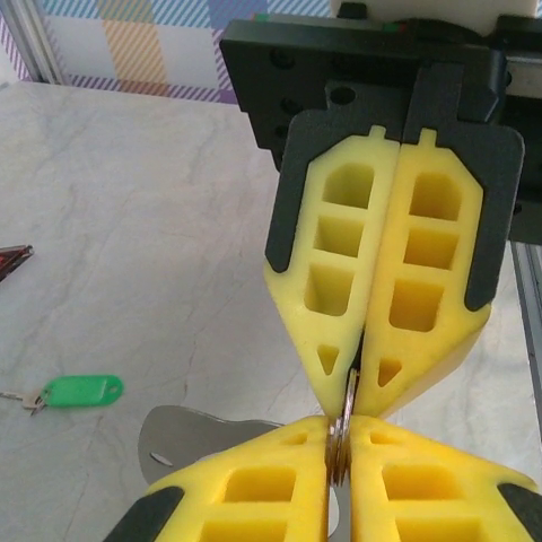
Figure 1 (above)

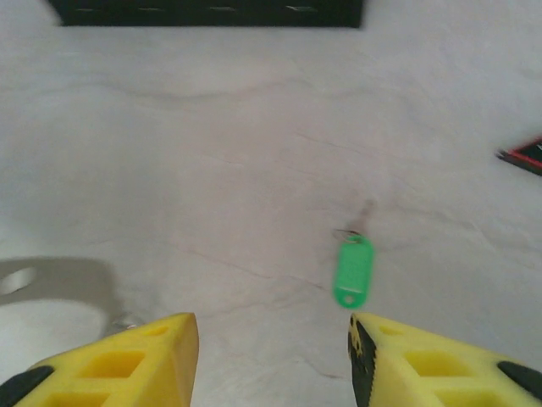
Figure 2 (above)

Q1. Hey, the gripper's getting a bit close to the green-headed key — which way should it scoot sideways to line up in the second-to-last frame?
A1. left

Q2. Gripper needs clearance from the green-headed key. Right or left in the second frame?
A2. left

